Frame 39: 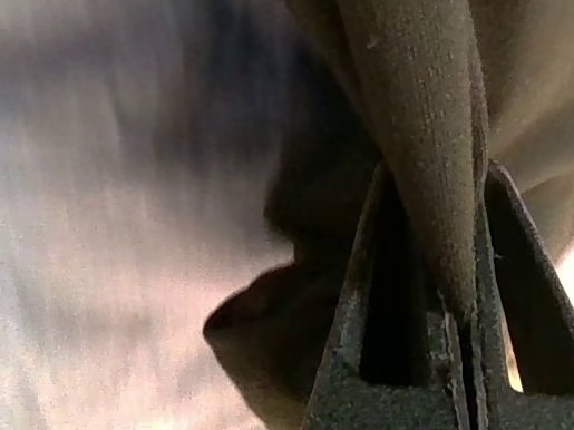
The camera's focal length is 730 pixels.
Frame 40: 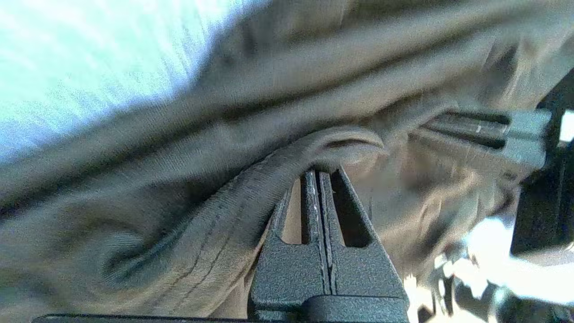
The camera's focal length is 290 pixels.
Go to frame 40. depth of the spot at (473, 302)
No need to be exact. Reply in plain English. About 51 cm from the camera.
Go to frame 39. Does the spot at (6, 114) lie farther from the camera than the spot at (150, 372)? Nope
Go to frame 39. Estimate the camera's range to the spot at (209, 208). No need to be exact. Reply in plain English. About 14 cm from the camera.
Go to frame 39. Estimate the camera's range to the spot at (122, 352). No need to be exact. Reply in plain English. Roughly 15 cm.
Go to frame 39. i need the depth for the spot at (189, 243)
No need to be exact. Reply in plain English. Around 14 cm.
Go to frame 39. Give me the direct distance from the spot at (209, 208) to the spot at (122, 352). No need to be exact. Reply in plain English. approx 3 cm
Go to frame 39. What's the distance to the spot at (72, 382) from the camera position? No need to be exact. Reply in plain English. The spot at (72, 382) sits about 15 cm away.
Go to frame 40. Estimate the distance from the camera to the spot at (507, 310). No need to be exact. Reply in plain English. It's about 48 cm away.
